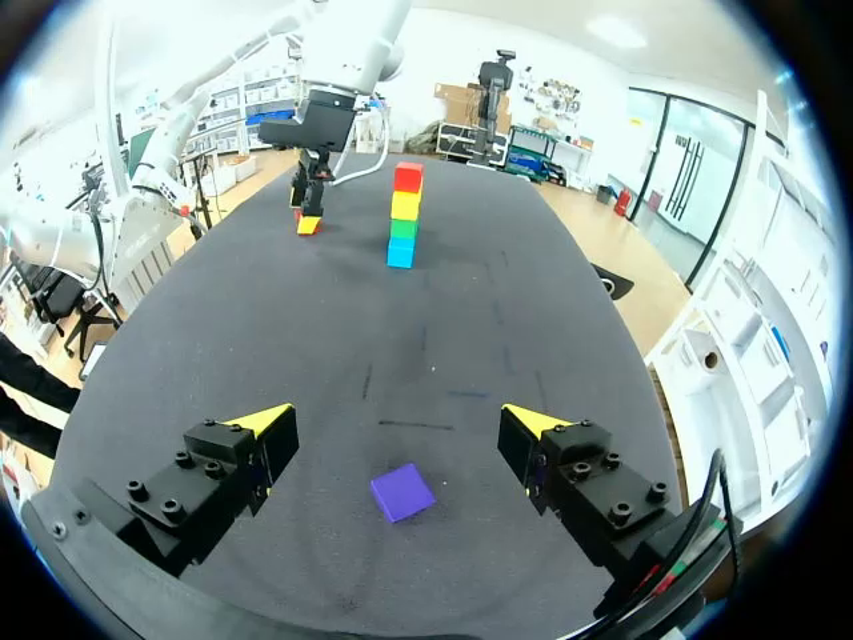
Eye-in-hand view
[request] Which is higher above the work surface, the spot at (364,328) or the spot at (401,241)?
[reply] the spot at (401,241)
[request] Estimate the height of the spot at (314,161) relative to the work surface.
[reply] 118 mm
